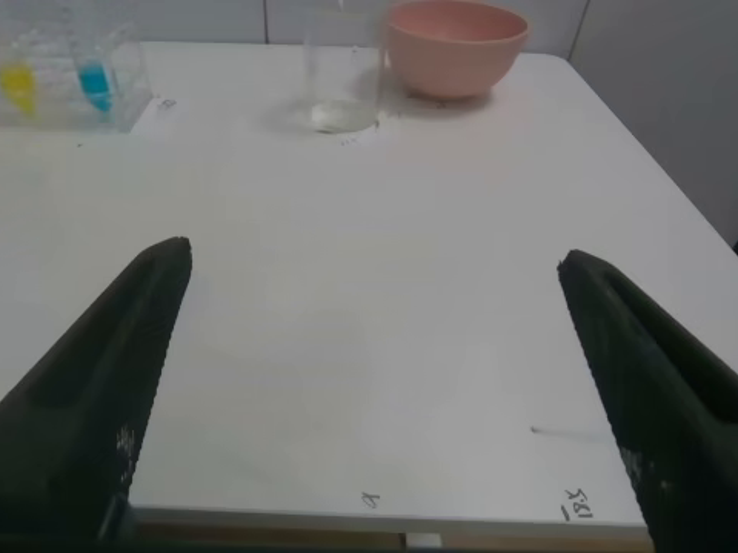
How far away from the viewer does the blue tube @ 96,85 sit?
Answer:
43.1 centimeters.
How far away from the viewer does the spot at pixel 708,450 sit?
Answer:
7.5 centimeters.
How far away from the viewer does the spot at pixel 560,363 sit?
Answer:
29.1 centimeters.
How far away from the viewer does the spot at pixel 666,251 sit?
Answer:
37.4 centimeters.
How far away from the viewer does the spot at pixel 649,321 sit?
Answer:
9.7 centimeters.
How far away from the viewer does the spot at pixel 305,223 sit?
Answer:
37.0 centimeters.
